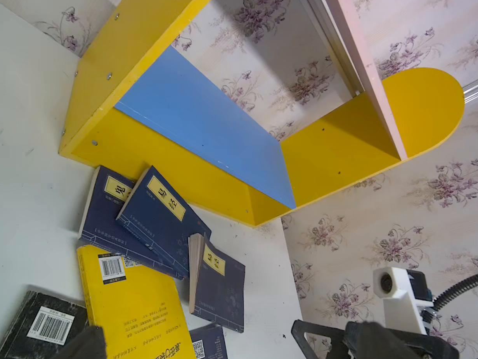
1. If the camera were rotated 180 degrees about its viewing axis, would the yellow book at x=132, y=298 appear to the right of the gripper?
yes
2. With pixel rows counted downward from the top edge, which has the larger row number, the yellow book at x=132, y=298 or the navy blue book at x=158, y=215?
the yellow book
